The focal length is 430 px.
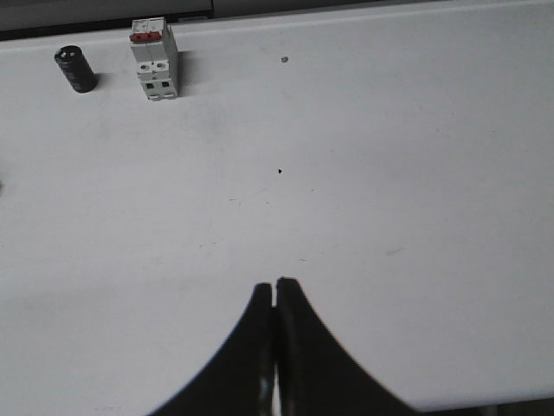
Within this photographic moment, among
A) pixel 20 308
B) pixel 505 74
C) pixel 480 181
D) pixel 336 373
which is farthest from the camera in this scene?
pixel 505 74

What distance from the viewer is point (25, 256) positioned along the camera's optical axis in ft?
1.326

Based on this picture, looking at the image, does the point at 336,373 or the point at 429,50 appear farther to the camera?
the point at 429,50

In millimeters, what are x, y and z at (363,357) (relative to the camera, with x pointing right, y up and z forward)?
(72, -127, 341)

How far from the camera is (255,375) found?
0.234ft

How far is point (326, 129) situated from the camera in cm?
46.8

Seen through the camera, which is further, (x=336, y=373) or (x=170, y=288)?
(x=170, y=288)

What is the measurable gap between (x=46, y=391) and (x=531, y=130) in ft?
1.695

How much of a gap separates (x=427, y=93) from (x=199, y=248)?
1.012 feet

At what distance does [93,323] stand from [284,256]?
0.174 metres

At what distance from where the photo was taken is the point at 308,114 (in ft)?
1.573

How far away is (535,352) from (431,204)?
14.7cm

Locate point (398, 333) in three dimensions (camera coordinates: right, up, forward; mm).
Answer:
(102, -110, 350)

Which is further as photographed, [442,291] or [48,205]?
[48,205]

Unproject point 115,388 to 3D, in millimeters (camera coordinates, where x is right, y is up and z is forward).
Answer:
(-125, -150, 339)

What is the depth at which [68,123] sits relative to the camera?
49.0 centimetres

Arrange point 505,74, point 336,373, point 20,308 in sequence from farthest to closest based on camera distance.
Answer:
point 505,74 > point 20,308 > point 336,373

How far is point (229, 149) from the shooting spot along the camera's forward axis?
1.505 ft

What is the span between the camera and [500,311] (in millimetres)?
356

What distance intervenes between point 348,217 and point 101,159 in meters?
0.269

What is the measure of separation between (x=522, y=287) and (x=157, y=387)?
1.026ft

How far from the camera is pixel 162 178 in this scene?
17.44 inches

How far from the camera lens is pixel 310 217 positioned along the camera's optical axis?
1.348ft
